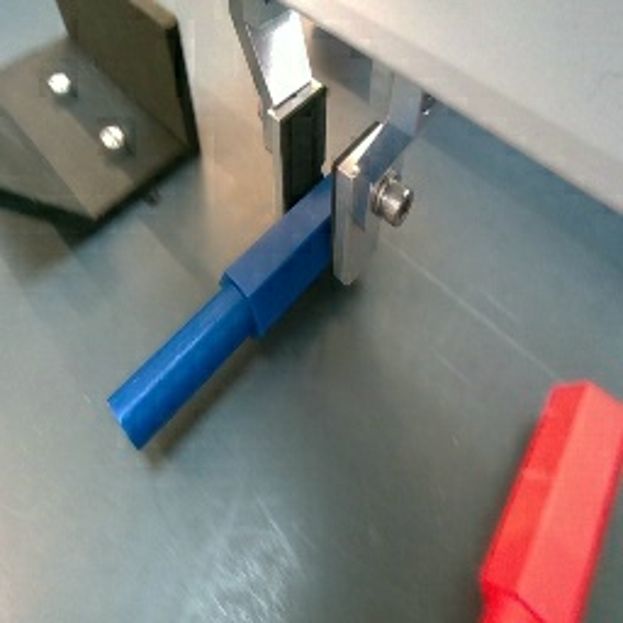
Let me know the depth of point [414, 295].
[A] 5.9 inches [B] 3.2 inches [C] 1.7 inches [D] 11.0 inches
[A]
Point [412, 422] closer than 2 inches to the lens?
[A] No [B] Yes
[A]
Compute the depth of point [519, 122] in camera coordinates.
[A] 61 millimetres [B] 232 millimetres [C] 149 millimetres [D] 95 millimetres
[A]
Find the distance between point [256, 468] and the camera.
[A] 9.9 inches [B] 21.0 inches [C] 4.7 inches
[C]
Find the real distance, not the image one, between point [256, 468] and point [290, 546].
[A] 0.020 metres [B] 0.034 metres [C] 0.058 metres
[A]
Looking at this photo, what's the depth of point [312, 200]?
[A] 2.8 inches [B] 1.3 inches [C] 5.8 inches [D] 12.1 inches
[C]
